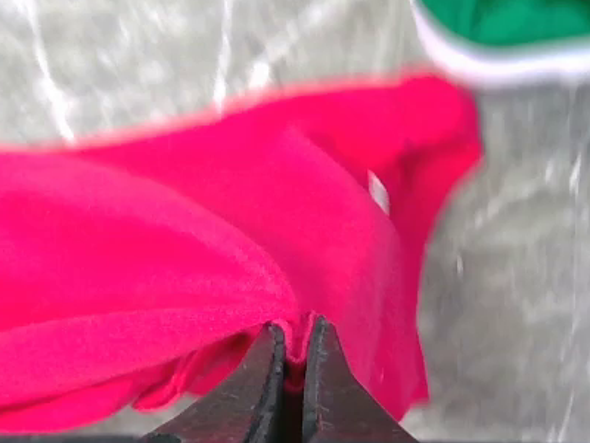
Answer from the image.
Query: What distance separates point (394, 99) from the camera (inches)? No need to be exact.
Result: That's 14 in.
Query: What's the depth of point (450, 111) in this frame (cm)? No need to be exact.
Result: Its depth is about 34 cm.
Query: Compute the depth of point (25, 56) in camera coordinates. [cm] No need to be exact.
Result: Roughly 44 cm.
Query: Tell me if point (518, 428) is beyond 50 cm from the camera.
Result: nope
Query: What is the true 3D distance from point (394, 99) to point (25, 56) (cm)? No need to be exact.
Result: Just about 27 cm.
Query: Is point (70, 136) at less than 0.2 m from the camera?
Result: nope
